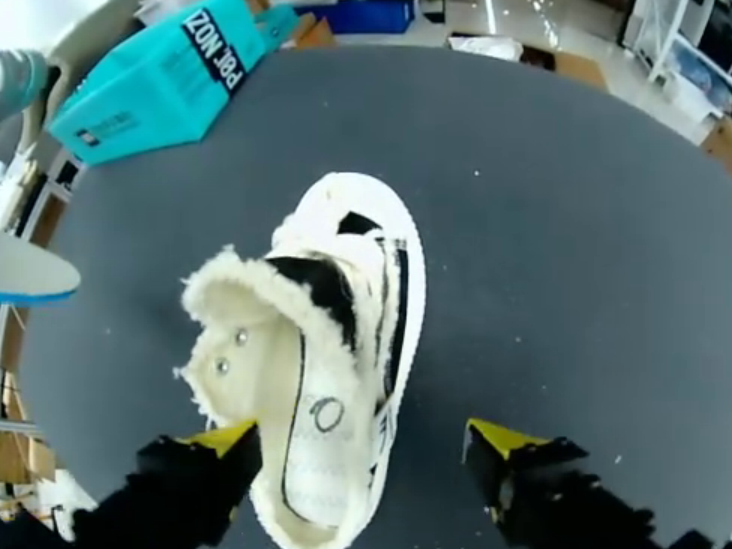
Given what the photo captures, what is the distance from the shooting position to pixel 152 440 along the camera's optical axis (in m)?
0.216

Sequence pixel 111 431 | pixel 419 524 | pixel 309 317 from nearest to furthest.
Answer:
pixel 309 317
pixel 419 524
pixel 111 431

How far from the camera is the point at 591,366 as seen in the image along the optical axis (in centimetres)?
18.6

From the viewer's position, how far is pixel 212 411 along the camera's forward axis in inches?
5.13

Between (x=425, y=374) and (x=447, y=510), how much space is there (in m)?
0.103

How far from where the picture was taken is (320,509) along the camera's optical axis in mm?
163

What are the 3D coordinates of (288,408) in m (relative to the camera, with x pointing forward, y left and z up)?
(0.189, 0.051, -0.087)

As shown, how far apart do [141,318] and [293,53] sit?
0.432 meters

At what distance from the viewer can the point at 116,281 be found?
0.951ft

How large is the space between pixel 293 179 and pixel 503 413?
0.267m

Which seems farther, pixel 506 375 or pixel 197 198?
pixel 197 198

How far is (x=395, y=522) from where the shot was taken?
17.0cm

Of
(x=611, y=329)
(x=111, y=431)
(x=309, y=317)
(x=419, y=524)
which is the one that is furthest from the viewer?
(x=111, y=431)

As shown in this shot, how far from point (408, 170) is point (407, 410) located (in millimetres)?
199

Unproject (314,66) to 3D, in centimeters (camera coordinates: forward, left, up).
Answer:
(36.6, 6.9, 29.2)

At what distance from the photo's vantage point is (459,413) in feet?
0.633

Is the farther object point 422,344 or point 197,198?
point 197,198

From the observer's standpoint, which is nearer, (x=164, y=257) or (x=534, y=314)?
(x=534, y=314)

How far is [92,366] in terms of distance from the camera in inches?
10.08

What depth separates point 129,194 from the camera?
343 mm

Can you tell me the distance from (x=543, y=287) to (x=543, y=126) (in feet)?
0.613

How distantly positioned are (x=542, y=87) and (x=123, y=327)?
563 millimetres

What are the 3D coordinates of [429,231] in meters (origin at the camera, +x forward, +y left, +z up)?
(0.244, -0.050, 0.034)
